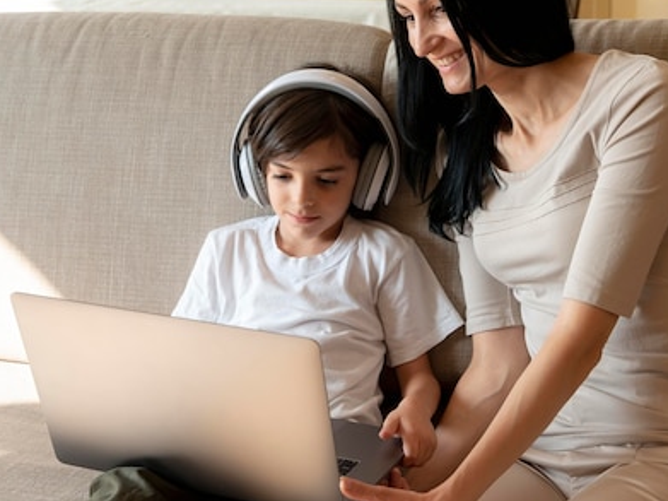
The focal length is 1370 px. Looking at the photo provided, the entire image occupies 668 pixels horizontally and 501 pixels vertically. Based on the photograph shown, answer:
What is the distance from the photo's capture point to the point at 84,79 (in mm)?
2066

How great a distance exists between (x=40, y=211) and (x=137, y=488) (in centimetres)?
64

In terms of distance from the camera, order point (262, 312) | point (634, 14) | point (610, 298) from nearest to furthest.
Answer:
point (610, 298) < point (262, 312) < point (634, 14)

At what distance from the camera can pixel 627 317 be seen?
4.83 ft

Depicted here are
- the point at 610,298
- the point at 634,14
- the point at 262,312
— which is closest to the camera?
the point at 610,298

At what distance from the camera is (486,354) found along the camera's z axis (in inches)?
69.1

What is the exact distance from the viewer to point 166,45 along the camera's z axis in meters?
2.03

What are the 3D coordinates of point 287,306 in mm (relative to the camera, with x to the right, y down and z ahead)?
(-61, 75, 1823)

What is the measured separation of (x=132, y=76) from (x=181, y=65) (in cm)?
8

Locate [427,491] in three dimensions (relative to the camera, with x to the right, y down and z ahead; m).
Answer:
(0.11, 0.29, 1.64)

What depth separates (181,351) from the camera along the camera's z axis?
1.48m

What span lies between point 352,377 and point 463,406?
0.50 feet

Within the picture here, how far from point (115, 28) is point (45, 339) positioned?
669 millimetres

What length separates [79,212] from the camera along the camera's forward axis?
2.05 m

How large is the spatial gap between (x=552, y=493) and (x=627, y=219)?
0.37m

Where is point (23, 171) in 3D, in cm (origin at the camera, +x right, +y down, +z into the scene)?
(-47, -12, 209)

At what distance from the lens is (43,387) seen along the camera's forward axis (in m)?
1.64

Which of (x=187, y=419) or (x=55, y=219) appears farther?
(x=55, y=219)

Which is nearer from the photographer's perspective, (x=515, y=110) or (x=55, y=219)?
(x=515, y=110)

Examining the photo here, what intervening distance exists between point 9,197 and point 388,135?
0.64 m

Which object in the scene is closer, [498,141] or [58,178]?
[498,141]

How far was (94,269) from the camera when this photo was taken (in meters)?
2.04

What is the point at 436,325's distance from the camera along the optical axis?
184 centimetres
